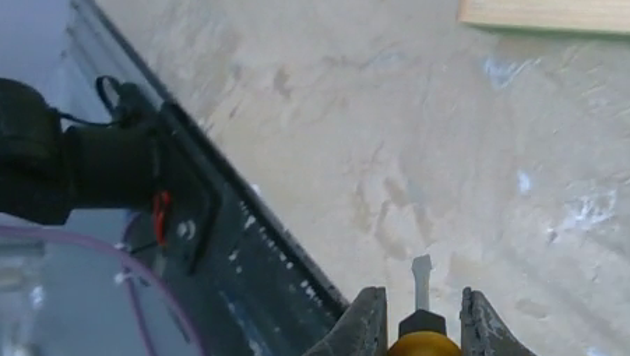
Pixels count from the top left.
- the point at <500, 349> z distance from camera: 10 cm
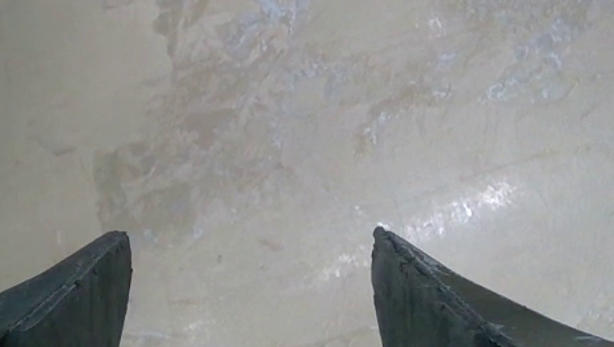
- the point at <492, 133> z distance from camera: 37 cm
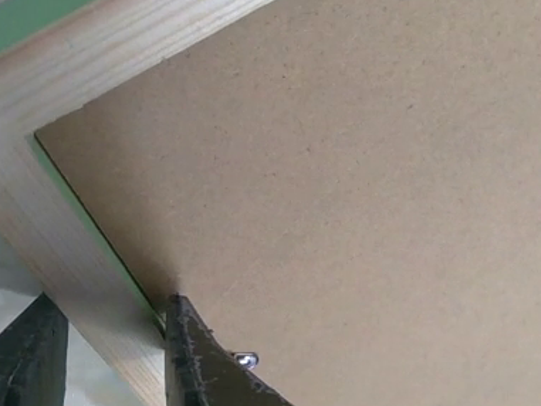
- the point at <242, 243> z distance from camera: 15 cm
